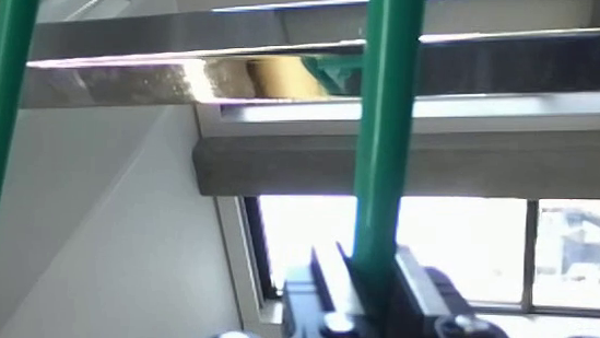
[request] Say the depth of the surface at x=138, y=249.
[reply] roughly 3.07 m
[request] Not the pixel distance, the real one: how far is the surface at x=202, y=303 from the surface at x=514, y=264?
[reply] roughly 1.82 m
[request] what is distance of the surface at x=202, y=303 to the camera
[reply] roughly 3.95 m
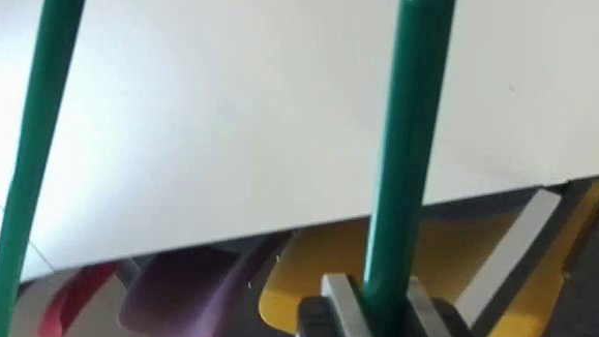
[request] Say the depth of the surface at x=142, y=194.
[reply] roughly 1.13 m
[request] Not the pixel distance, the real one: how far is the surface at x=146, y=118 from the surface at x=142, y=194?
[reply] roughly 0.20 m
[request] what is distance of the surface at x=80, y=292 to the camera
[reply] roughly 2.01 m
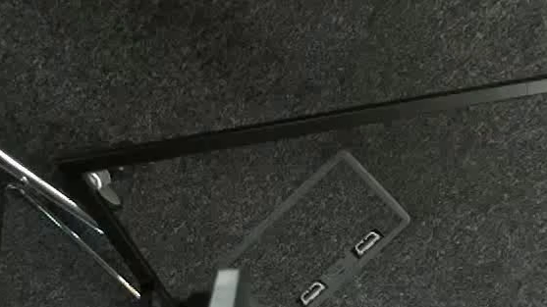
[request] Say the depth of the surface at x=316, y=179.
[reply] roughly 1.25 m
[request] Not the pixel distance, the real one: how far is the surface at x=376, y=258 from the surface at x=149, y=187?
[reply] roughly 0.46 m
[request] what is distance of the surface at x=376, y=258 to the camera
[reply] roughly 1.31 m
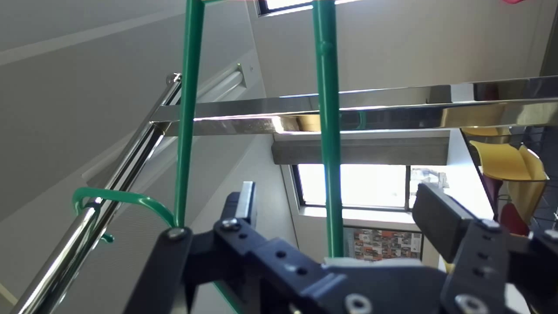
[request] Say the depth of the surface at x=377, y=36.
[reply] roughly 3.05 m
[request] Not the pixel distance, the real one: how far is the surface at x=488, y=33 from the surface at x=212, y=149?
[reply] roughly 2.73 m
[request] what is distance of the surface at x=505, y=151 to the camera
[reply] roughly 2.09 m
